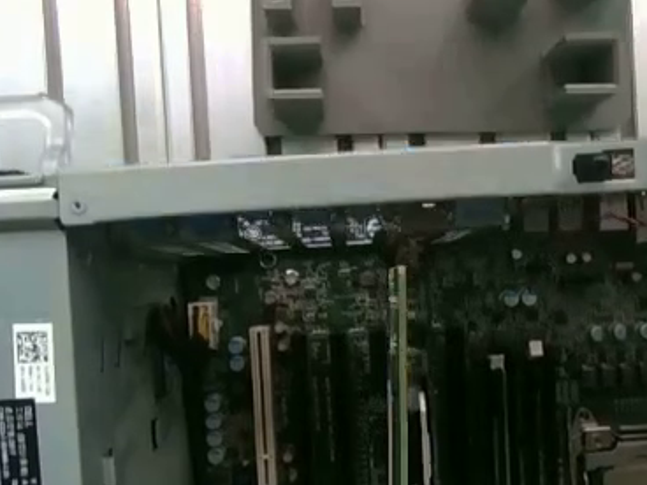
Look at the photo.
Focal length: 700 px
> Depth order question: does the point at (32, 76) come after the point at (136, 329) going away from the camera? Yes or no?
Yes.
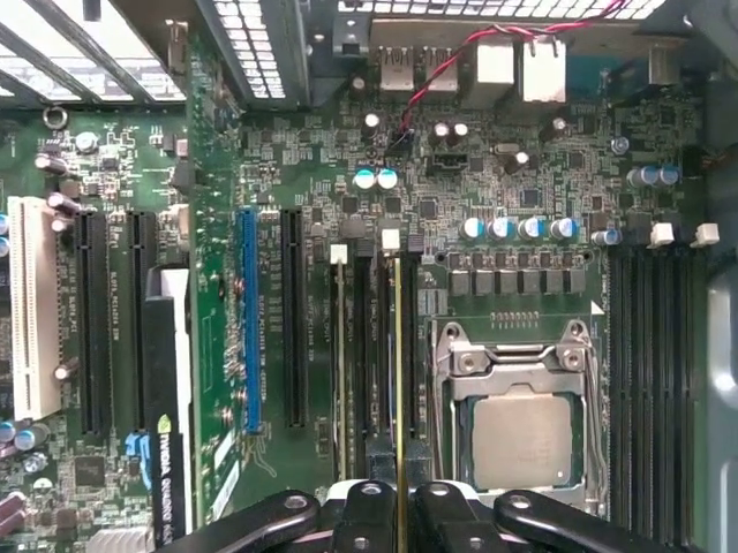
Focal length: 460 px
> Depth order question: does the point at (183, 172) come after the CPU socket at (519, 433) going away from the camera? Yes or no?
No.
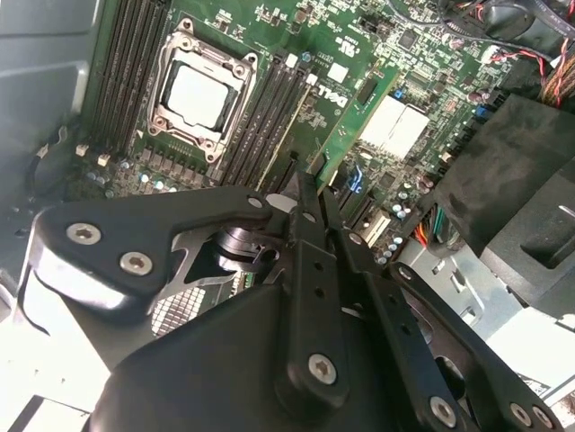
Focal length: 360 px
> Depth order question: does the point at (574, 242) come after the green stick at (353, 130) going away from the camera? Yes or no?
Yes.
